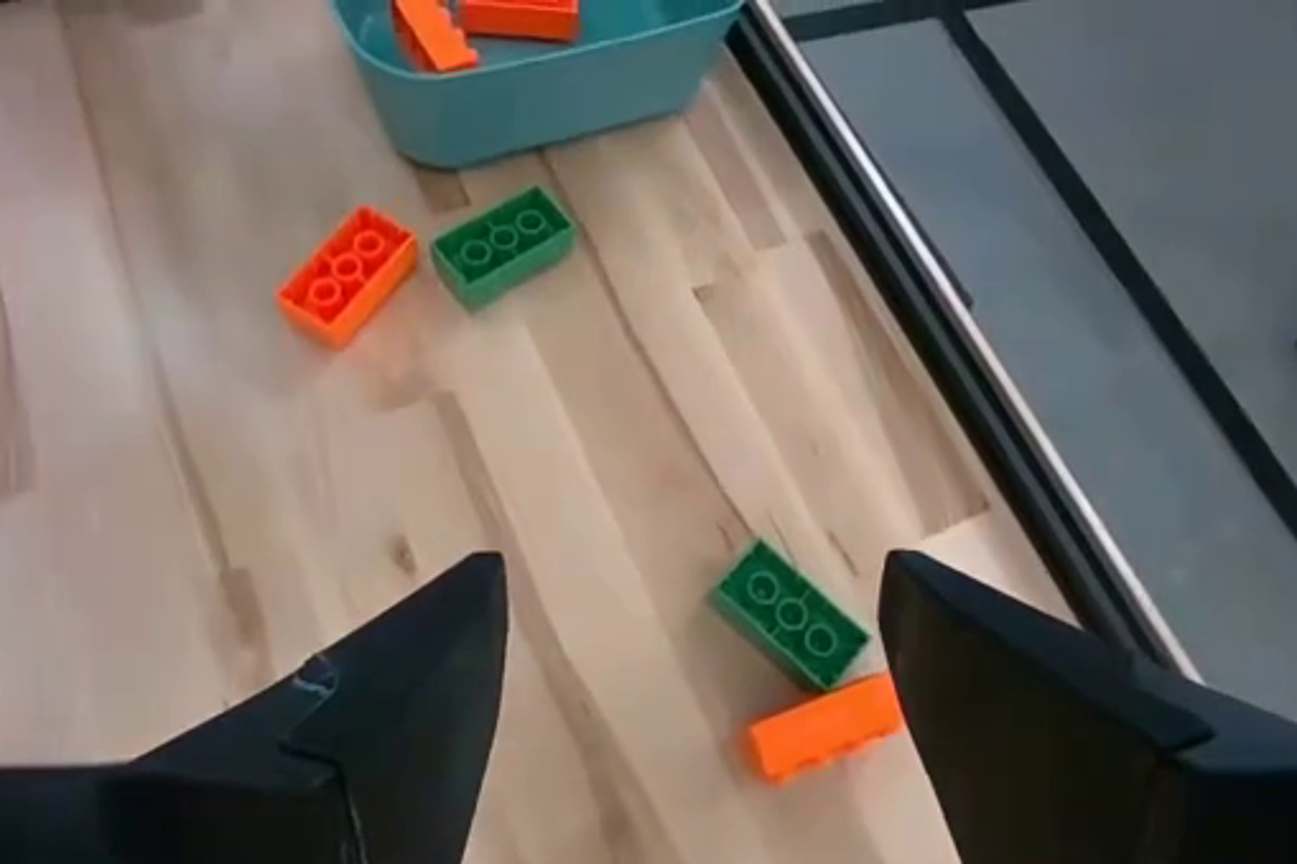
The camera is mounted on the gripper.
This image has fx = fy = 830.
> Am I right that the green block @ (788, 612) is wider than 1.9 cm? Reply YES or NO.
YES.
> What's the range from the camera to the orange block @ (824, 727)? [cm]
32 cm.
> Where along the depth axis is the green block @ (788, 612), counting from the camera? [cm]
36 cm.
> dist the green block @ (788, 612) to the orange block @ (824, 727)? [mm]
51 mm.
